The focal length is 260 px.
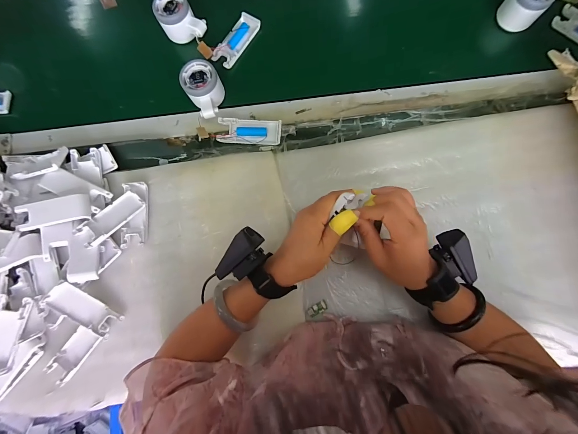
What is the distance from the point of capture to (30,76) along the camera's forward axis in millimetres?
525

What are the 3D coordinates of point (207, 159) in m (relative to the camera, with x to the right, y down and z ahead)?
(-0.135, -0.096, 0.433)

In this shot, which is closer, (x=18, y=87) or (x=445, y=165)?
(x=445, y=165)

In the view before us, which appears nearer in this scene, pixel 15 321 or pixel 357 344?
pixel 357 344

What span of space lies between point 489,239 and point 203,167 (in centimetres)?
45.5

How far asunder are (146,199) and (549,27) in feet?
2.378

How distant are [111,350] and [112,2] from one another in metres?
0.437

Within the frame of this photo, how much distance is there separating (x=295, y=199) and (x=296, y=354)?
0.709 ft

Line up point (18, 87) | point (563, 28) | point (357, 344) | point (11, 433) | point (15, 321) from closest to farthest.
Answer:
point (357, 344)
point (15, 321)
point (563, 28)
point (18, 87)
point (11, 433)

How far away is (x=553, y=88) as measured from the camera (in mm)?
409

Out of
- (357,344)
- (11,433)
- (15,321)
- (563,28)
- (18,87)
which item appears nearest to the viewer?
(357,344)

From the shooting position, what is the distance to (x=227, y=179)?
0.418m

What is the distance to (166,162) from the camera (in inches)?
17.30

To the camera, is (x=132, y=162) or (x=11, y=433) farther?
(x=11, y=433)

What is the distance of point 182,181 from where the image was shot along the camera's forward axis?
1.398 ft

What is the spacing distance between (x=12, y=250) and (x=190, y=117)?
1.045 feet

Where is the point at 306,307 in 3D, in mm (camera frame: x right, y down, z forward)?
(26, 136, 392)

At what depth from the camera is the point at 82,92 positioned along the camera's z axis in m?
0.584

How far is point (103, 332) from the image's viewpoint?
0.389 meters

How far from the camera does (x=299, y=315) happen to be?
0.390m

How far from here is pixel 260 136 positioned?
16.81 inches

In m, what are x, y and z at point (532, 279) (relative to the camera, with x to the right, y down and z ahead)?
(0.361, 0.092, 0.386)
